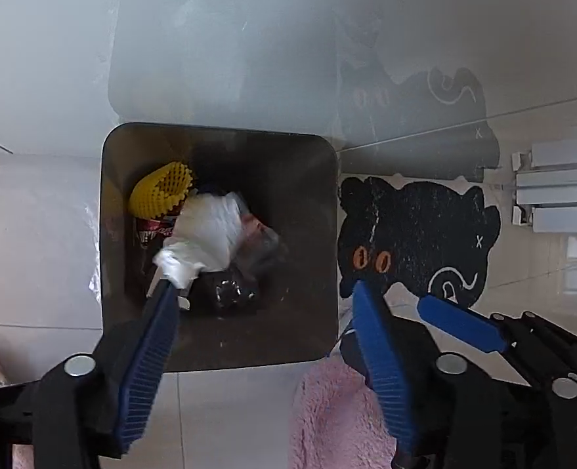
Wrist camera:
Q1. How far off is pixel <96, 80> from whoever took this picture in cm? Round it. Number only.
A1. 19

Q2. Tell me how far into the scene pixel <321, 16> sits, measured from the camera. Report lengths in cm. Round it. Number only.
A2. 12

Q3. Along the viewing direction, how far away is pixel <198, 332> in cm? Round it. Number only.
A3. 36

